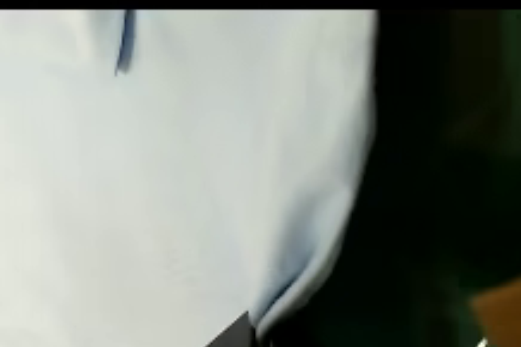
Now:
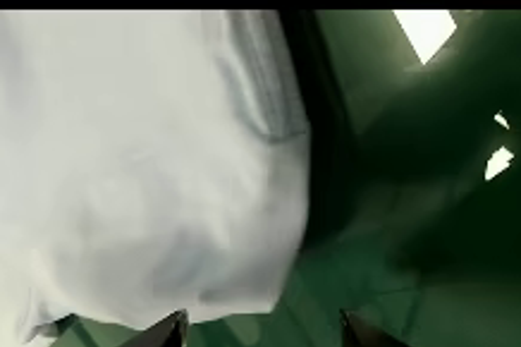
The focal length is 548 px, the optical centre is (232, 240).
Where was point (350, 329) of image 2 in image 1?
on the gripper
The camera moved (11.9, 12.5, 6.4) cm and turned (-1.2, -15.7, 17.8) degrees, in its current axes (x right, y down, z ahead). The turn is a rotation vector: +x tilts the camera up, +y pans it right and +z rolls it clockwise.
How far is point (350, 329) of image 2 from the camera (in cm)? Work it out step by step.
Same point in image 1: it moves with the camera, so can't triangulate
Depth by eye ≈ 15.0 cm
